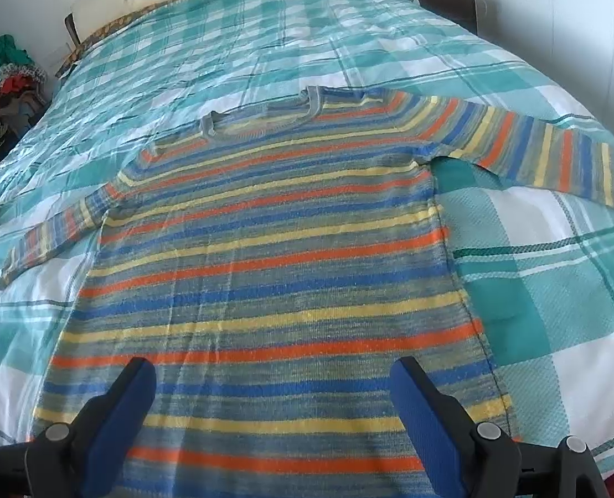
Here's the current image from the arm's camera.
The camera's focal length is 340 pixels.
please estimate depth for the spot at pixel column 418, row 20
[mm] about 707 mm
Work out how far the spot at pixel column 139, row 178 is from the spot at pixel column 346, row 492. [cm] about 45.4 cm
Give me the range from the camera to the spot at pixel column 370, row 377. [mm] about 199 mm
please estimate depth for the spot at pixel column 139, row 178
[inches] about 17.3 in
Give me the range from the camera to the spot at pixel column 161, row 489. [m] about 0.162 m
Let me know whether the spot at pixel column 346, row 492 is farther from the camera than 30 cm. no
